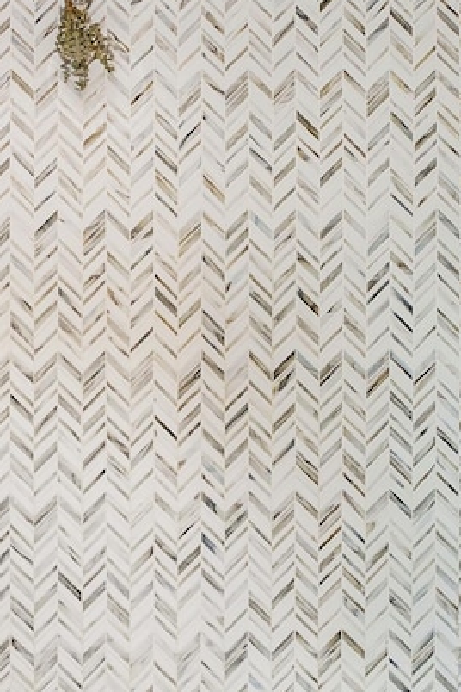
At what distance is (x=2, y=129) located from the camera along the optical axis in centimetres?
186

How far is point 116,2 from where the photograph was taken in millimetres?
1900

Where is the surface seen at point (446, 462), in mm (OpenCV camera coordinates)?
(431, 238, 1984)

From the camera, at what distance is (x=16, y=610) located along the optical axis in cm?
185

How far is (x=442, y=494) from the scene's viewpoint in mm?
1984

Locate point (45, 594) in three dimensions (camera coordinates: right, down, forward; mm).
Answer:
(-373, 502, 1856)

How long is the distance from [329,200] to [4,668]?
3.77 ft

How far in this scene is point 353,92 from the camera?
197cm

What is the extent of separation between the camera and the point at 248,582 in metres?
1.92

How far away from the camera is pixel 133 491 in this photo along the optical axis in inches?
74.2

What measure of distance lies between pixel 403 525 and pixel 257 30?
1.04 metres

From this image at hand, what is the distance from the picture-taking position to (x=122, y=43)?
6.23 ft

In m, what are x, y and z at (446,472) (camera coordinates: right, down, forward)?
(0.43, 0.26, 1.98)

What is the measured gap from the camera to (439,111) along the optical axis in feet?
6.56

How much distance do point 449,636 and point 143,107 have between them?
124 centimetres

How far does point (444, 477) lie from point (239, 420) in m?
0.43

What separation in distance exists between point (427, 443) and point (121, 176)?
0.82m

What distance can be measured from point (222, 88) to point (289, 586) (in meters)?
1.01
